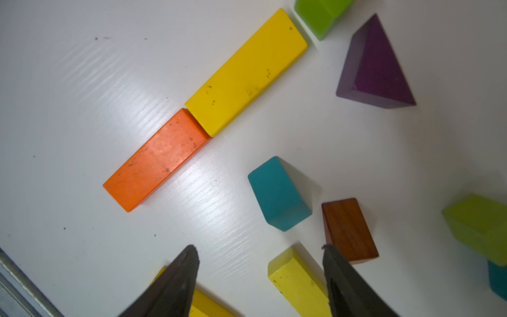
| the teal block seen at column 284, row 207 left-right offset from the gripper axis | 0.018 m to the right |
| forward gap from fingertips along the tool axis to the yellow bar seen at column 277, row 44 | 0.079 m |
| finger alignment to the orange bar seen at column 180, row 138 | 0.060 m to the left, 0.039 m up |
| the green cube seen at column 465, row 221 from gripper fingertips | 0.161 m |
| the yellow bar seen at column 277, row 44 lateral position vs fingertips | 0.012 m to the right |
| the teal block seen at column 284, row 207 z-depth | 0.127 m |
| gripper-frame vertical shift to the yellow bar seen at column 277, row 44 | 0.097 m up |
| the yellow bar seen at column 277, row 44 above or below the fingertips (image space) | above |
